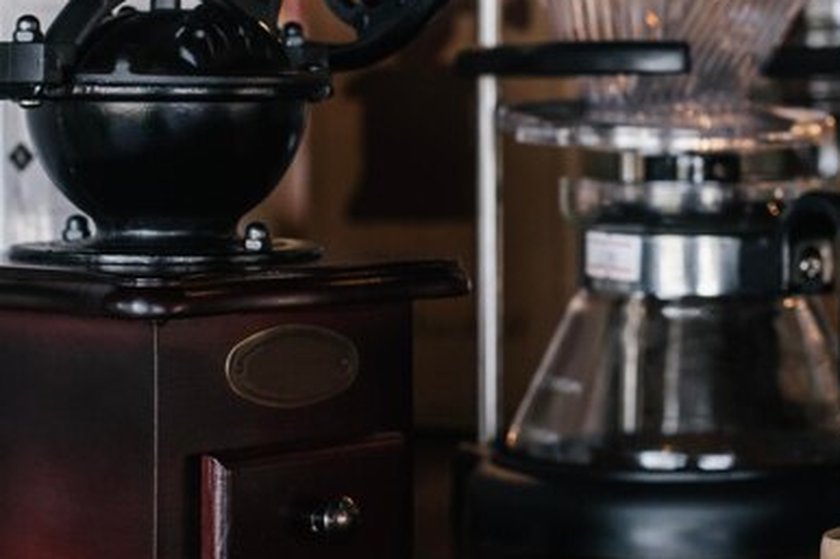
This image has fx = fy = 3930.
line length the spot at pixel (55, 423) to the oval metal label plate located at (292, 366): 0.07 metres.
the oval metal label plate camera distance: 1.21 metres.
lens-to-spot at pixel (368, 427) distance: 1.24 metres.
